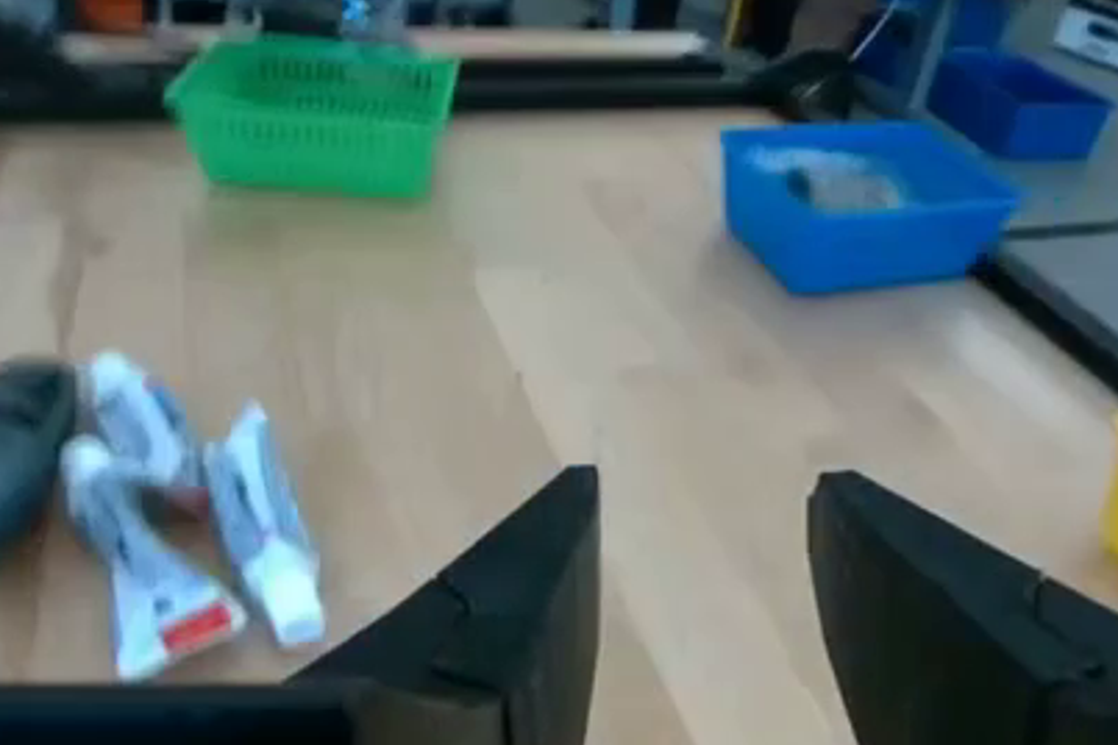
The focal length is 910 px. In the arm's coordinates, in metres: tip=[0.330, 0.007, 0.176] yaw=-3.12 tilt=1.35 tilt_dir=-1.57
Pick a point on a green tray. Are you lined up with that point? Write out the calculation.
Green tray: pixel (254, 109)
Where the gripper would land, going straight down: below the picture
Error right in the picture ≈ -0.196 m
Error up in the picture ≈ 0.391 m
Picture right, in the arm's axes = (cos(yaw), sin(yaw)) = (cos(-3.12), sin(-3.12)) = (-1.000, -0.022)
Picture up, in the arm's axes = (-sin(yaw), cos(yaw)) = (0.022, -1.000)
Move = error right * picture right + error up * picture up = -0.196 * (-1.000, -0.022) + 0.391 * (0.022, -1.000) = (0.205, -0.387) m
Goal = tip + move = (0.330, 0.007) + (0.205, -0.387) = (0.535, -0.380) m
Length of the move = sqrt(0.205^2 + (-0.387)^2) = 0.438 m
Lined up (within 0.02 m)? 0.438 >= 0.02, so no
